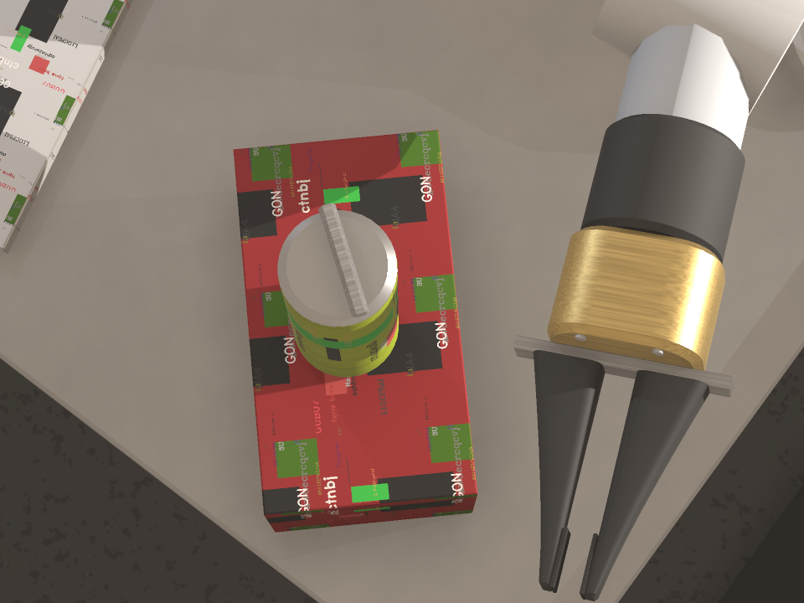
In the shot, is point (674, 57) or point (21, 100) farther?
point (21, 100)

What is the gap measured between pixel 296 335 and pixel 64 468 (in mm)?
936

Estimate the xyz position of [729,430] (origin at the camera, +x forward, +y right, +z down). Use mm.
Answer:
(1081, 178, 70)

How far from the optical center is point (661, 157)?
0.86m

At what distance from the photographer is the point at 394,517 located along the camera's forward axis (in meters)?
1.06

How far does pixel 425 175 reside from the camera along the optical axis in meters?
1.02

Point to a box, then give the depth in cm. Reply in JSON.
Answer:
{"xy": [385, 412], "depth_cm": 99.5}

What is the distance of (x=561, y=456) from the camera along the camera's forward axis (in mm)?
852

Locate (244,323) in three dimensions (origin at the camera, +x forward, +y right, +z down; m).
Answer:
(1.094, -0.087, 0.012)

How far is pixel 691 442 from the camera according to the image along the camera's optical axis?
1079 millimetres

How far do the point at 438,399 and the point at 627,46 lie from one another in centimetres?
20.5

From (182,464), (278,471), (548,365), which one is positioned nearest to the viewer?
(548,365)

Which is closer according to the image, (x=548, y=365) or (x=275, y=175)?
(x=548, y=365)

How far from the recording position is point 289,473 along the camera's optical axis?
988 millimetres

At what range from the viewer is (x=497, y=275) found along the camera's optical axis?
3.607 ft

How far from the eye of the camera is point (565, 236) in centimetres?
110.4

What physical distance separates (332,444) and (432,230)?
0.12 metres

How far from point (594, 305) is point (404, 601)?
276mm
